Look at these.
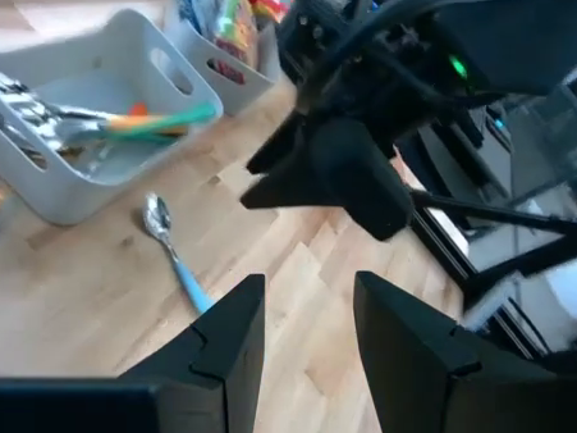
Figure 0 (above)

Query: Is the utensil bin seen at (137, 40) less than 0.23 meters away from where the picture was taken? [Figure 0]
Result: No.
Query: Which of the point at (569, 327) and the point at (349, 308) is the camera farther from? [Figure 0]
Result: The point at (569, 327).
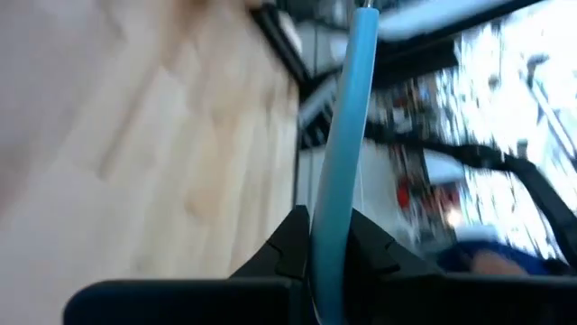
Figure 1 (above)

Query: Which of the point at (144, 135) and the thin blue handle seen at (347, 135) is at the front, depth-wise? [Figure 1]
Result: The thin blue handle seen at (347, 135).
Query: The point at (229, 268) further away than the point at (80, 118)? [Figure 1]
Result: Yes.
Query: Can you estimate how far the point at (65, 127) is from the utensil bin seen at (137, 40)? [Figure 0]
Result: Around 0.150 meters.
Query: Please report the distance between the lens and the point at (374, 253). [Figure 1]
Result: Around 0.068 meters.
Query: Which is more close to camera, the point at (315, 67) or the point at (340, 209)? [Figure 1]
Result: The point at (340, 209).
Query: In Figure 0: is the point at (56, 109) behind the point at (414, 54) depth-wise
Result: Yes.
